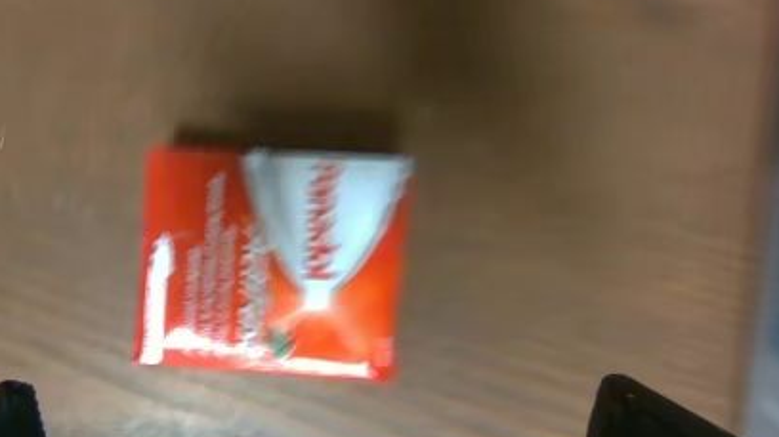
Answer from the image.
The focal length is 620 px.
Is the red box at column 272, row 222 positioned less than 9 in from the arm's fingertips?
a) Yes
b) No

a) Yes

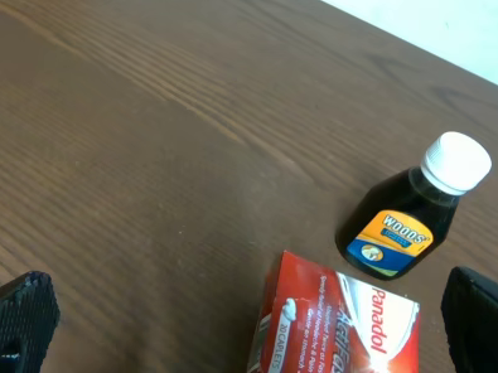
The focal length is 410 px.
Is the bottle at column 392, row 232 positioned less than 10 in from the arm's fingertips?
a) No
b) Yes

b) Yes

